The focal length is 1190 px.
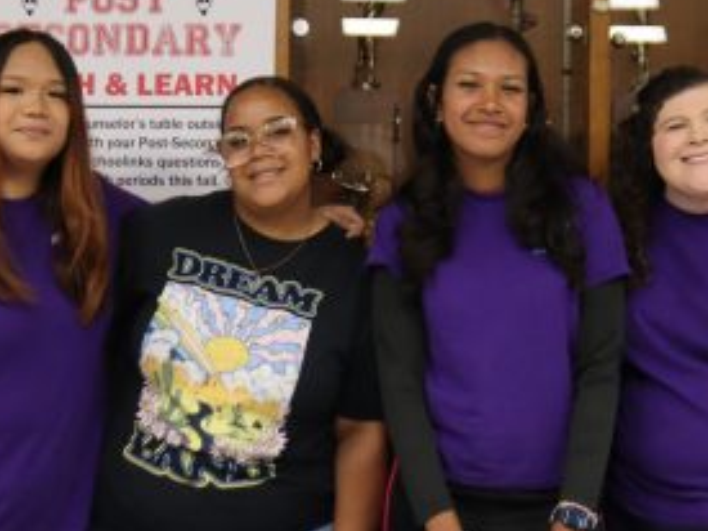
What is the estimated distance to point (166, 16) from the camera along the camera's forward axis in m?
2.55

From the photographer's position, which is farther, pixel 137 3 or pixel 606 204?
pixel 137 3

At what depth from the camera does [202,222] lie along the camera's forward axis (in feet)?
6.79

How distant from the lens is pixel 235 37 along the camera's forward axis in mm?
2536

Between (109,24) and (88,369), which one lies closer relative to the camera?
(88,369)

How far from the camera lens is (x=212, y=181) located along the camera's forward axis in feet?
8.37

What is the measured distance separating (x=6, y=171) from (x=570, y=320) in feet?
3.15

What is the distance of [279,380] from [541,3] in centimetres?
139

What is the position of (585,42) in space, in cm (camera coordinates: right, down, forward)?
(50, -48, 255)

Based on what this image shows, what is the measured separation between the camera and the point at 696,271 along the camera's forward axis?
1.98m

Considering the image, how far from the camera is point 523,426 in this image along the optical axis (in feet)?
6.24

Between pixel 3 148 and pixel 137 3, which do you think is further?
pixel 137 3

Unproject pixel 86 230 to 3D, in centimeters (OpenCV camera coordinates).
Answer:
(-44, -6, 197)

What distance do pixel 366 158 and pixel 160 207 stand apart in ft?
2.33

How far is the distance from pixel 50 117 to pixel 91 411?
0.49 meters

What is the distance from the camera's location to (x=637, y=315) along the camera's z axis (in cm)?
201

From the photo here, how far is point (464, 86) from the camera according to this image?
6.47ft

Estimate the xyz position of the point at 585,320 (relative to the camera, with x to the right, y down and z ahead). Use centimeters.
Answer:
(38, 9, 194)

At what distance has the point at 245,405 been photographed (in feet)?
6.38

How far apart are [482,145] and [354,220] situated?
30cm

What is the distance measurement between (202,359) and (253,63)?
82 centimetres
